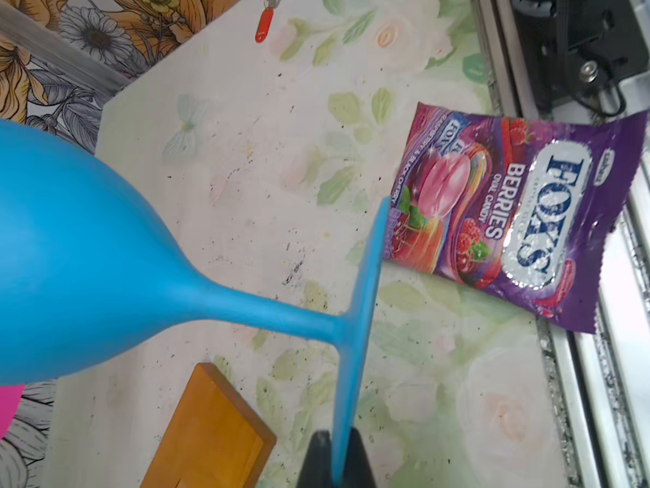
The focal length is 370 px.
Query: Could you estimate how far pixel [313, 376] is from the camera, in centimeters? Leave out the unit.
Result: 34.3
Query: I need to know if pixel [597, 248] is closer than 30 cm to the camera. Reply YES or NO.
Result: YES.
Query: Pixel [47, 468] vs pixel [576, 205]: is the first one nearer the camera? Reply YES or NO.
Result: NO.
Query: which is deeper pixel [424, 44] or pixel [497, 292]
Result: pixel [424, 44]
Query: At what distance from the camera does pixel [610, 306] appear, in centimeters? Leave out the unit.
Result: 23.0
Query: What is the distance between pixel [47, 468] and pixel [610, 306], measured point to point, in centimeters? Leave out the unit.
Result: 75.1
